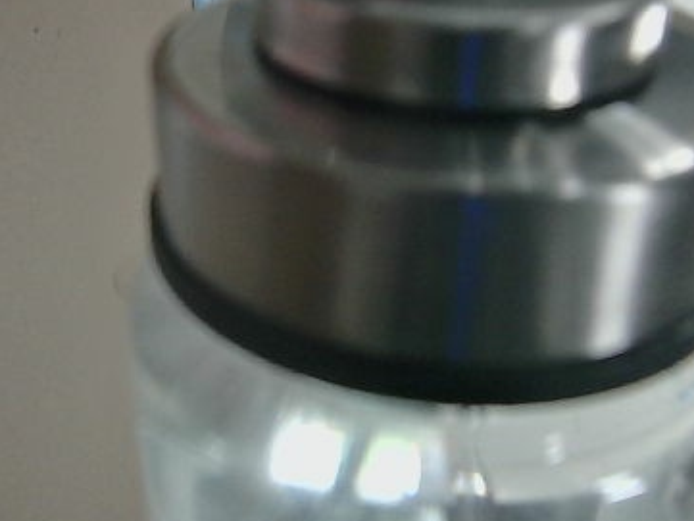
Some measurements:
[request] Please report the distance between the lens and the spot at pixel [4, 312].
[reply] 34.4 centimetres
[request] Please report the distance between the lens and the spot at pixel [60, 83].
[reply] 39.3 centimetres
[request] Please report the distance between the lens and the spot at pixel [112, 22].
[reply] 45.1 centimetres
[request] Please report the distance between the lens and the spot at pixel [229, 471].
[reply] 26.2 centimetres
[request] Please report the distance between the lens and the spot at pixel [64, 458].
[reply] 38.8 centimetres
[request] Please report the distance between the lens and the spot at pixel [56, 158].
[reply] 38.9 centimetres
